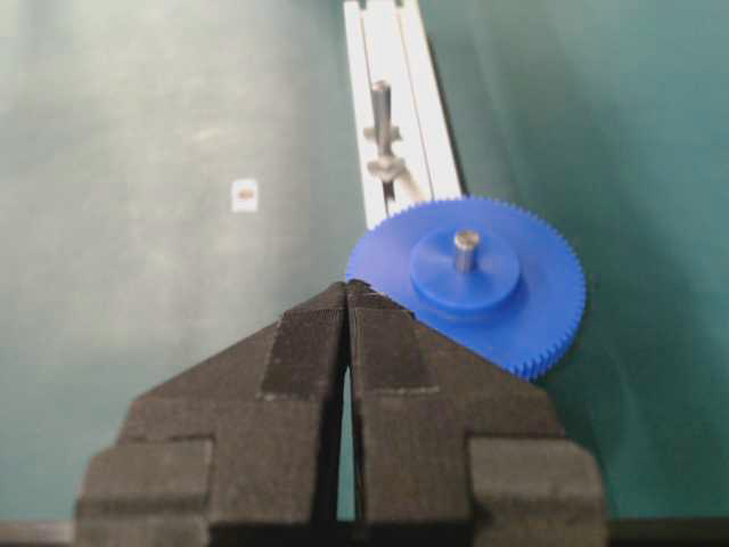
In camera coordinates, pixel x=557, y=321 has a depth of 364 millimetres.
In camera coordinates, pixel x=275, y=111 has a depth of 572 millimetres.
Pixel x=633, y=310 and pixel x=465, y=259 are 129 millimetres apart.
